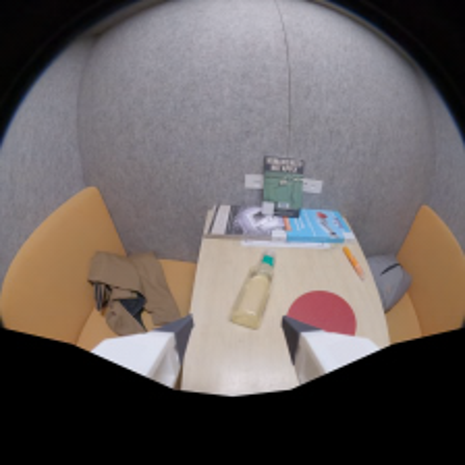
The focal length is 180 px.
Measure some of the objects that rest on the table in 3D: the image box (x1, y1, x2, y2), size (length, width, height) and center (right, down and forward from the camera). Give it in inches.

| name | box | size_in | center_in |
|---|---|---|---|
| bottle with green cap | [230, 251, 274, 330] | [7.1, 2.5, 2.0] | [2.2, 5.0, 15.4] |

